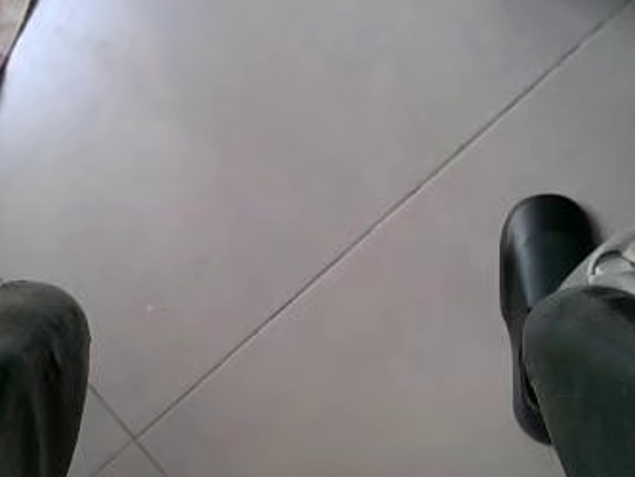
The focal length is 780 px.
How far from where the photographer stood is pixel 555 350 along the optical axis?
0.316 ft

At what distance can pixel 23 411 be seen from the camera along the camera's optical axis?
0.072 metres

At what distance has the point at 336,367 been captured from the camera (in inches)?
26.14

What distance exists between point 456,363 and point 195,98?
314mm

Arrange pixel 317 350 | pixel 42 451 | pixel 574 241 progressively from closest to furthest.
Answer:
pixel 42 451 < pixel 574 241 < pixel 317 350

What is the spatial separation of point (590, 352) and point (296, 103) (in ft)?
1.900

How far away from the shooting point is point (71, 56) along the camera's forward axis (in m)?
0.680

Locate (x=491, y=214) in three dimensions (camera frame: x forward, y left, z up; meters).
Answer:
(0.631, -0.138, 0.018)

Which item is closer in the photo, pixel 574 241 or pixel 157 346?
pixel 574 241

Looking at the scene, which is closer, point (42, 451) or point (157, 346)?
point (42, 451)

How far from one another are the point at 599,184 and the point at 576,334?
0.558m

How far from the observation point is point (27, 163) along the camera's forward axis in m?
0.696

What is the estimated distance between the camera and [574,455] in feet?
0.299

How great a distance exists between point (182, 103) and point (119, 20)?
9.2cm

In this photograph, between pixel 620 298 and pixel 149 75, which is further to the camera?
pixel 149 75

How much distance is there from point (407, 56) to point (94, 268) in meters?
0.329

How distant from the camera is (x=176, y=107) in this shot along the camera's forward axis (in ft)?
2.194

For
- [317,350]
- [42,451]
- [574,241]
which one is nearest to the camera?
[42,451]

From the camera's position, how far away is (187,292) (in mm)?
682

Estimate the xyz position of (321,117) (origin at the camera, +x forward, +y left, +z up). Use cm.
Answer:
(64.9, -0.3, 9.9)

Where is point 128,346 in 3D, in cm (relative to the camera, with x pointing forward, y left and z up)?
(69.5, 17.3, -9.9)

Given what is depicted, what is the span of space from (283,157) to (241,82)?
72 mm

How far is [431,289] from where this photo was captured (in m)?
0.644
